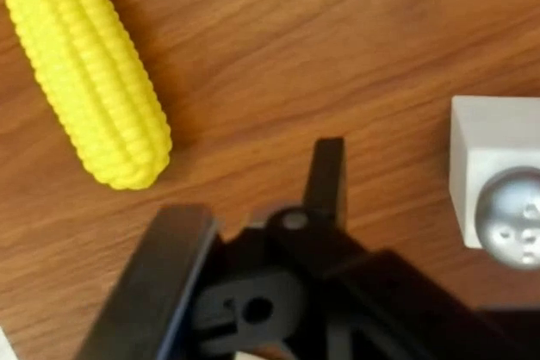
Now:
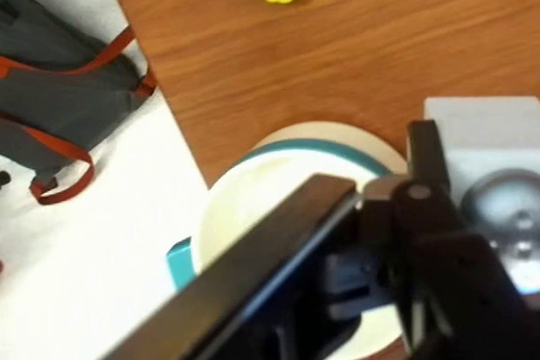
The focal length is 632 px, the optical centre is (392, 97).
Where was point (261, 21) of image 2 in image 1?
[118, 206]
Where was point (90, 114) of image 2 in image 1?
hidden
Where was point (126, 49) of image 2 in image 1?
hidden
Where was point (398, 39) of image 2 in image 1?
hidden
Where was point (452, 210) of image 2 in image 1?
on the gripper
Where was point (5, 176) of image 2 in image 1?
out of view
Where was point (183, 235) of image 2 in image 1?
hidden
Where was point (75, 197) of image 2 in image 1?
hidden
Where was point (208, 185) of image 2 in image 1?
out of view
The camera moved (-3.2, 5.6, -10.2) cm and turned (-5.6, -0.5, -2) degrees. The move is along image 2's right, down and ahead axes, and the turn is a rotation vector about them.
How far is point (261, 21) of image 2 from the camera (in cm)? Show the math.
In image 1: (118, 206)
Lens distortion: small
Corrected for the turn = (118, 206) rotated by (5.6, 0.5, 2) degrees = (125, 134)
Shift in x = 125 - 261 = -136 px
Pixels from centre = 125 - 392 = -267 px
Depth = (focal length * move right - pixels from centre * move ahead) / shift = (632 * (-3.2) - (-267) * (-10.2)) / (-136) = (-2022.4 - 2723.4) / (-136) = -4745.8 / (-136) = 34.9 cm
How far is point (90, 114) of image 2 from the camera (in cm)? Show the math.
In image 1: hidden, so can't triangulate
Depth ≈ 107.6 cm
